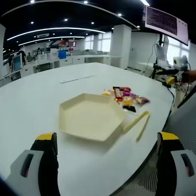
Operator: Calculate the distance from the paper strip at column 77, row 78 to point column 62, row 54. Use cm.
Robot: 212
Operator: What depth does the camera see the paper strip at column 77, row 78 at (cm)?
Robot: 61
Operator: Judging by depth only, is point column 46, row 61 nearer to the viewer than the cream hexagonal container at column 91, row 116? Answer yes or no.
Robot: No
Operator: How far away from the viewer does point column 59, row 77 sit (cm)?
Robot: 64
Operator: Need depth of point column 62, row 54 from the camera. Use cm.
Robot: 216
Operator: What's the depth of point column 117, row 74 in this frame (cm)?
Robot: 76
